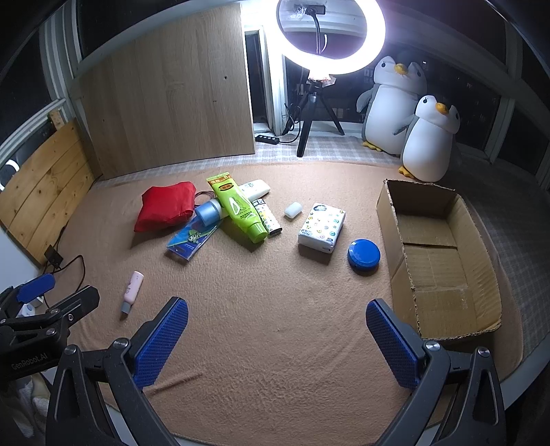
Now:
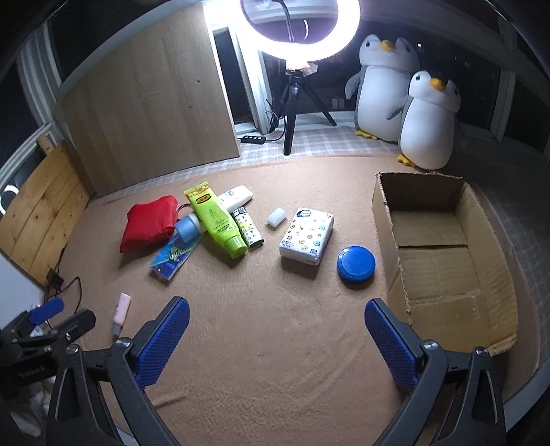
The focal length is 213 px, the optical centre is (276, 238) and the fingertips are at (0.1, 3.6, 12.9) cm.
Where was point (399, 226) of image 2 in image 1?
[401, 226]
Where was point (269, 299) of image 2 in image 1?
[288, 281]
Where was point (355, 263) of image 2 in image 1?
[364, 253]
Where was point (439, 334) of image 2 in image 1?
[434, 318]
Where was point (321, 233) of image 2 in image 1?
[336, 226]
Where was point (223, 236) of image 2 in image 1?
[246, 222]
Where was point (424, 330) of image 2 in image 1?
[421, 314]
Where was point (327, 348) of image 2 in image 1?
[341, 325]
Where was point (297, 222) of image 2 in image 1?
[315, 214]
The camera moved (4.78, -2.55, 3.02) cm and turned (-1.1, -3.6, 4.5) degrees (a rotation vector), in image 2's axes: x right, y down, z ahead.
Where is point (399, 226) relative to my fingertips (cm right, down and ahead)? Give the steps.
Same point in image 1: (401, 226)
Lens distortion: too large to triangulate
Depth by eye ≈ 27.7 cm
Right of the camera ≈ 18.3 cm
Down from the camera ≈ -1.7 cm
From the fingertips = (right, down, depth) - fingertips = (18.3, -1.7, 27.7) - (0.1, 3.6, 12.9) = (18.2, -5.3, 14.8) cm
Between the fingers? no
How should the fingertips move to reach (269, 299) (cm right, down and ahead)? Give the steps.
Same point in image 1: (288, 281)
Lens distortion: small
With the camera's turn undone = (288, 281) rotated by (1.1, 3.6, -4.5) degrees = (305, 275)
Shift in x = 305 - 269 = 36 px
Pixels from centre = 305 - 276 = 29 px
Depth = (focal length · move right - pixels from centre · move ahead) / shift = (213 · 4.78 - 29 · 3.02) / 36 = (1018.14 - 87.58) / 36 = 930.56 / 36 = 25.8 cm
Right of the camera ≈ -0.8 cm
Down from the camera ≈ 7.7 cm
From the fingertips = (right, down, depth) - fingertips = (-0.8, 7.7, 25.8) - (0.1, 3.6, 12.9) = (-0.9, 4.1, 12.9) cm
Between the fingers? no
